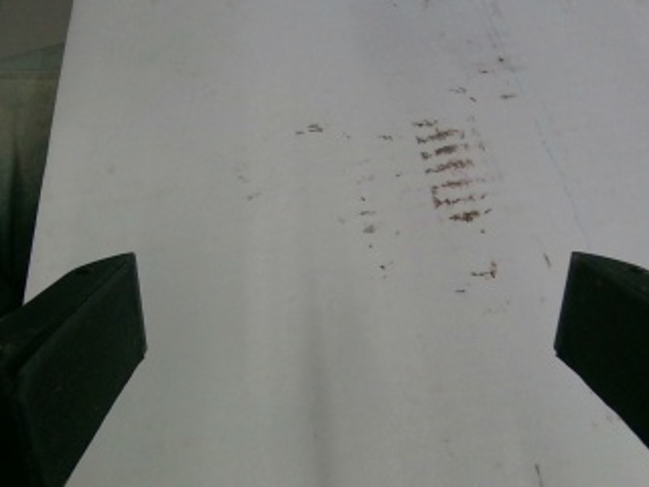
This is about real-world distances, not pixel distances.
What is the Euclidean distance between the spot at 163,356 and the spot at 643,108? -> 32.0 cm.
The spot at 621,230 to the spot at 430,301, how far? -> 11.6 cm.
So is the spot at 508,76 further from the camera than 60 cm, would you say? Reply YES or NO. -> NO.
Can you tell how far the spot at 430,301 is from the camera? -> 22.6 cm.
